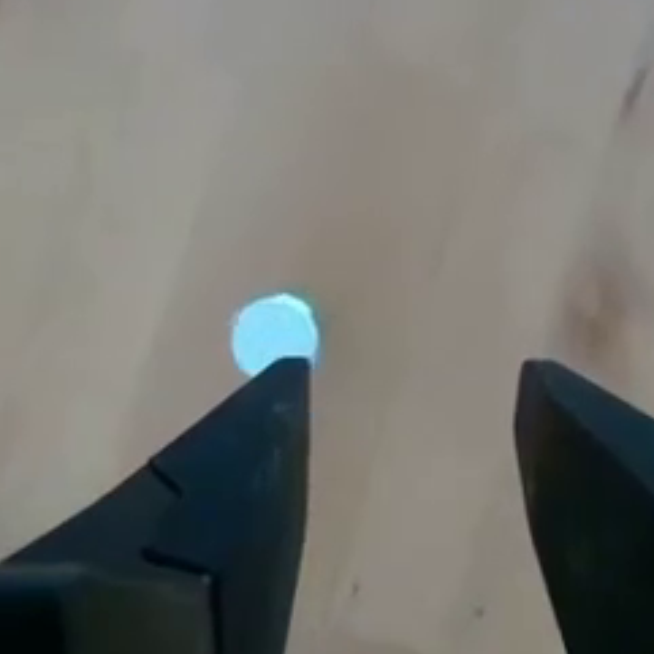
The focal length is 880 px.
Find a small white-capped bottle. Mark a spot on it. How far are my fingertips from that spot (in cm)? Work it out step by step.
Where the fingertips would meet: pixel (414, 411), depth ≈ 11.0 cm
Small white-capped bottle: pixel (275, 335), depth ≈ 27.4 cm
Ahead = object depth - fingertip depth = 27.4 - 11.0 = 16.4 cm
Right of the fingertips ≈ -2.8 cm
Down from the fingertips ≈ 0.5 cm
Distance = sqrt(ahead^2 + right^2 + down^2) = sqrt(16.4^2 + (-2.8)^2 + 0.5^2) = 16.6 cm
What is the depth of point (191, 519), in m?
0.066
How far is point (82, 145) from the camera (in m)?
0.333
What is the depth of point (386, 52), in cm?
32.8
